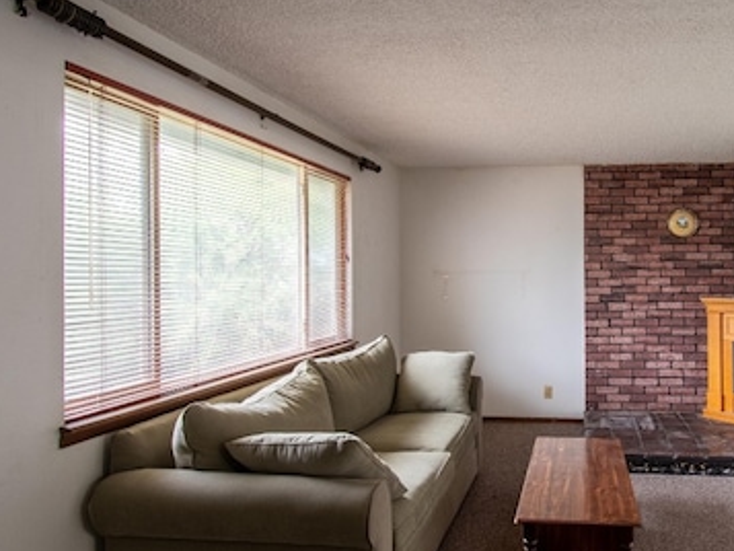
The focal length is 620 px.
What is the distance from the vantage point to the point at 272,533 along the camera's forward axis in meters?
2.00

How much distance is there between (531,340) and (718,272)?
1725 mm

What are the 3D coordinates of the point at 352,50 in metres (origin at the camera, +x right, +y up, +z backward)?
(-0.04, 0.97, -2.75)

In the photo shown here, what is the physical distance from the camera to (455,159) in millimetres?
5150

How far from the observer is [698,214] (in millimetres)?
4921

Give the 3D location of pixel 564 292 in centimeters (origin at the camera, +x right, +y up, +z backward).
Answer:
(176, -15, -525)

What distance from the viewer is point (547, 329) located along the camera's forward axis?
5292 millimetres

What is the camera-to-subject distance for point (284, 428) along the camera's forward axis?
2.56 metres

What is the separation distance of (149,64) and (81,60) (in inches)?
13.7

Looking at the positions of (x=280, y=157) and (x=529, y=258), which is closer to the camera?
(x=280, y=157)

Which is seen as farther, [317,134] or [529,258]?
[529,258]

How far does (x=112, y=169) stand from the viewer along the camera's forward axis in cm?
250

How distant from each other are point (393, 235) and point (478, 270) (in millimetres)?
819

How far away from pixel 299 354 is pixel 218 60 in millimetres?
1738

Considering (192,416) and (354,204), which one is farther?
(354,204)

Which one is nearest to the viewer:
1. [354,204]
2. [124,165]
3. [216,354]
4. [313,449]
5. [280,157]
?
[313,449]

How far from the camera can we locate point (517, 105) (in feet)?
11.3

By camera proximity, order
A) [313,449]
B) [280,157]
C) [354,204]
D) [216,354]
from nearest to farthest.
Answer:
[313,449], [216,354], [280,157], [354,204]

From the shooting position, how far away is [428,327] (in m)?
5.65

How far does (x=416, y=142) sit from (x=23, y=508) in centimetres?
333

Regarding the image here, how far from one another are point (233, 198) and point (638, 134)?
2.67 meters

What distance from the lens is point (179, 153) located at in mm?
2886

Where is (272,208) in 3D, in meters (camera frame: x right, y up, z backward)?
(-0.50, 0.37, -3.65)
